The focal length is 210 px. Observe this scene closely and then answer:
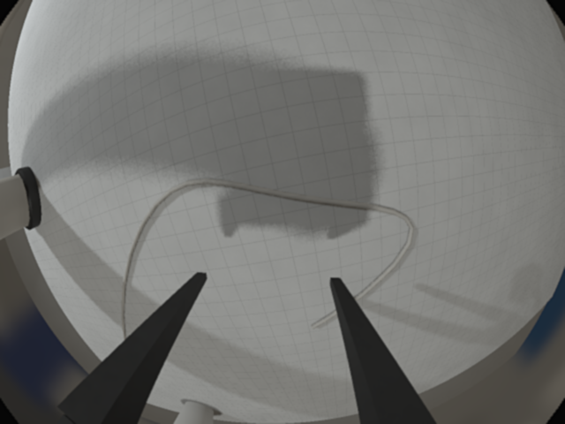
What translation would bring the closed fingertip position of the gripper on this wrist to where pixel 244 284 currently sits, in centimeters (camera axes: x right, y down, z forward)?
(-2.2, 2.2, 5.2)

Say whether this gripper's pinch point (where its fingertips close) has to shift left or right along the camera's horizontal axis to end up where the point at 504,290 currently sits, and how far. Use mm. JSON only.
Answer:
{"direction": "right", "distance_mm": 331}

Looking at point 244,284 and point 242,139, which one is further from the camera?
point 244,284

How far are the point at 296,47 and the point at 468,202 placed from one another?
0.184 m

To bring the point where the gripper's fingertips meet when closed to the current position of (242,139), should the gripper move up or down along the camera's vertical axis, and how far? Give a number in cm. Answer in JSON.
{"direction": "up", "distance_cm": 8.1}

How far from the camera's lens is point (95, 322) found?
19.6 cm

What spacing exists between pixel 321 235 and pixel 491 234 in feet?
0.627

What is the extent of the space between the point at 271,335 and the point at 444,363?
311 millimetres

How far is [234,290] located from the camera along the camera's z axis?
159 millimetres

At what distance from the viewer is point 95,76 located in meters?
0.107

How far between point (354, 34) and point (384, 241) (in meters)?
0.152

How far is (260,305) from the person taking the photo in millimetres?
163

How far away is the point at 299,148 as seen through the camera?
0.127 meters

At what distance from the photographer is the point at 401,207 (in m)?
0.136

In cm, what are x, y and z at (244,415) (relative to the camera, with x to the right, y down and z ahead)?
(-7.1, 37.6, 25.4)

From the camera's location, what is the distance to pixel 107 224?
147 millimetres

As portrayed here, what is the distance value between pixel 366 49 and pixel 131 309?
32.4 centimetres

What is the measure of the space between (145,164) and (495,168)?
305 mm

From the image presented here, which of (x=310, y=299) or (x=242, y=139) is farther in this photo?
(x=310, y=299)

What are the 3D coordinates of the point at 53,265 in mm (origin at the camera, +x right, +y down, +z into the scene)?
(-345, 80, 172)

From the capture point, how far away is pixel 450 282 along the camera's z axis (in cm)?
15.7

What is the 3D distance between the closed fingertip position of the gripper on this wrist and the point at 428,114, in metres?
0.156

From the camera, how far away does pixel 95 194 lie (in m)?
0.139

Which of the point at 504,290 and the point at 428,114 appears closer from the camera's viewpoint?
the point at 428,114

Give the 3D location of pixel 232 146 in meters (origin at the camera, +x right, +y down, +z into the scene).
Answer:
(-0.032, -0.042, 0.127)
